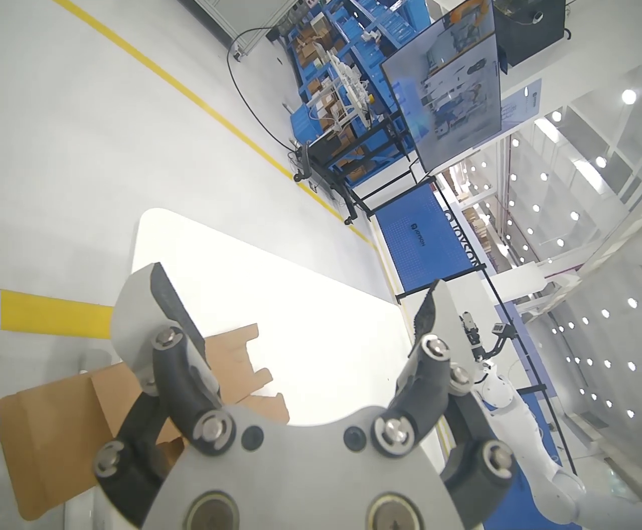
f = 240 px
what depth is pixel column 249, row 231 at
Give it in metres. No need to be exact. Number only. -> 1.4
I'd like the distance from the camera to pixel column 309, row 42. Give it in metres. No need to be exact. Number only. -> 4.0
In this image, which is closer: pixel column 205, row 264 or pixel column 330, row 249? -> pixel column 205, row 264
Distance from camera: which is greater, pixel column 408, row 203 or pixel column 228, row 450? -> pixel column 408, row 203
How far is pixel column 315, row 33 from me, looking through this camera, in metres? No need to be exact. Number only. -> 4.0
